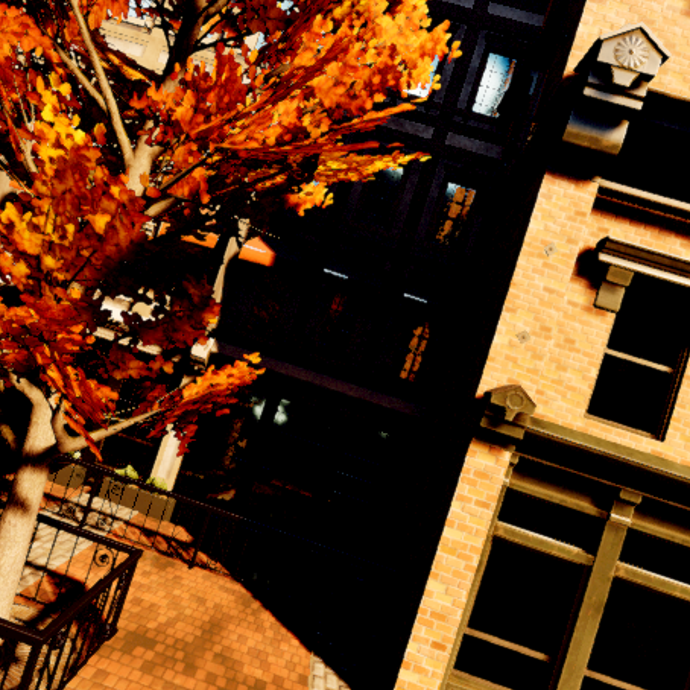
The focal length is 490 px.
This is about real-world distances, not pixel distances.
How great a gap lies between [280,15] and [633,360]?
5719 mm

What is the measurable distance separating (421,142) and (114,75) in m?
6.91

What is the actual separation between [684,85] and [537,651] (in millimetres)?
7356

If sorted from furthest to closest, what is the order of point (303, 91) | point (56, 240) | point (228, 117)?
point (303, 91)
point (56, 240)
point (228, 117)

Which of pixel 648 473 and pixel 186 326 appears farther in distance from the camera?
pixel 648 473

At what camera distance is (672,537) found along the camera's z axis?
6.18 metres

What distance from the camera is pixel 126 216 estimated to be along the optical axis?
3.64 meters

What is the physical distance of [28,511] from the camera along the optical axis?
4.44 meters

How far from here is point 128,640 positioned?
550 cm

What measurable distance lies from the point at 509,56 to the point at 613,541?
994 cm

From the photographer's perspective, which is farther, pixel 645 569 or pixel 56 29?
pixel 645 569

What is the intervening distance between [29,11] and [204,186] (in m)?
2.53

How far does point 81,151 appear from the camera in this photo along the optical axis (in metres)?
3.40

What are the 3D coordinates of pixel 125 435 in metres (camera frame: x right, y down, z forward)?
(-4.79, 1.96, 10.14)

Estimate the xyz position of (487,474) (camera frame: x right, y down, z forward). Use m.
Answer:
(1.68, 1.57, 5.97)

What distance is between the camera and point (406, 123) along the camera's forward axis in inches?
424

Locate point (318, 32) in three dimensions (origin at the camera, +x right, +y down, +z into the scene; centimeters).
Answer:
(-28, -307, 488)

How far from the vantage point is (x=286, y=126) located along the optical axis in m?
4.12

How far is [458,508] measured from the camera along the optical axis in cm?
593

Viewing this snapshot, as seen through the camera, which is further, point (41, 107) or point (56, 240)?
point (56, 240)

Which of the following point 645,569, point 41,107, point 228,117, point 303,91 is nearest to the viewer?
point 228,117

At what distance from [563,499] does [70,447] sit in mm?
5623

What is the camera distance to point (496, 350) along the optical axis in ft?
20.2
